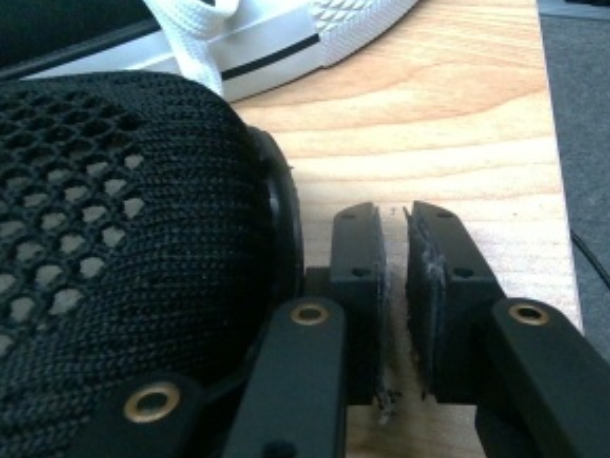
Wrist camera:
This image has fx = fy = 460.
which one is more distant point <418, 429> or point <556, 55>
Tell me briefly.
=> Point <556, 55>, I'd say.
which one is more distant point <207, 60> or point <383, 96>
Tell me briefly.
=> Point <383, 96>, I'd say.
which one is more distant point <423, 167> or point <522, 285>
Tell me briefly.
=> Point <423, 167>, I'd say.
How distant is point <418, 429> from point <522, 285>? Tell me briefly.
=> Roughly 4 centimeters.
